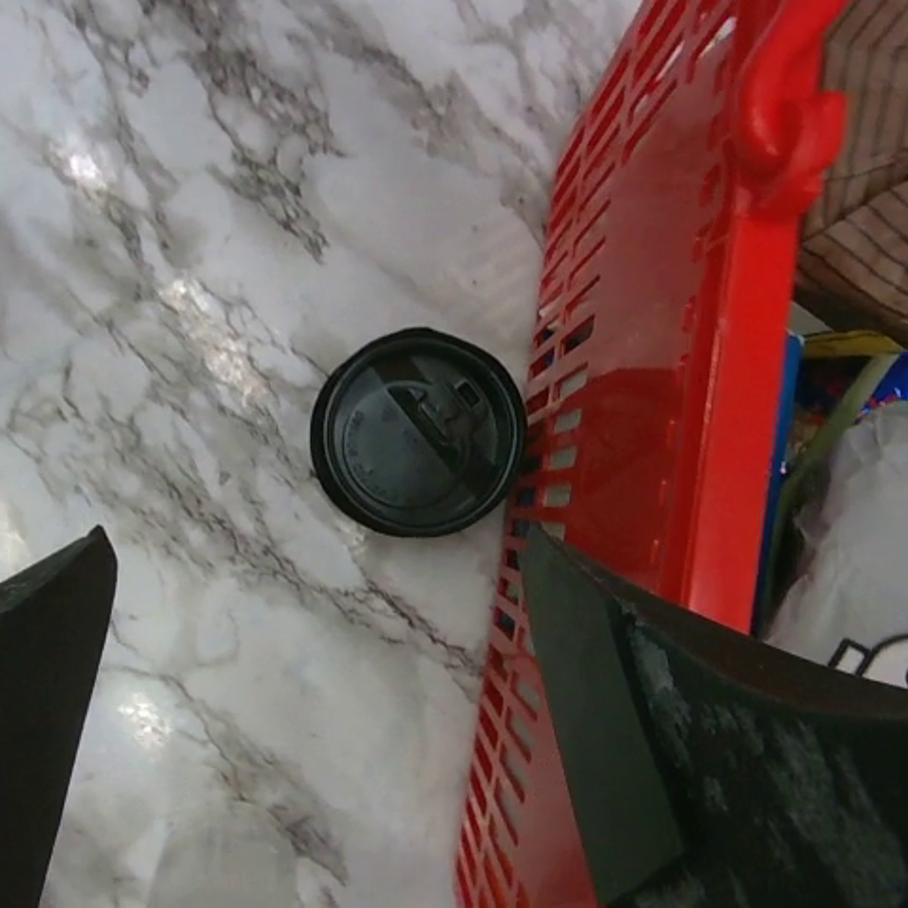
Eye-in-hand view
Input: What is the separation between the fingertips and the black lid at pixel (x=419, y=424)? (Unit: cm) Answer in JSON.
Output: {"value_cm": 19.9}
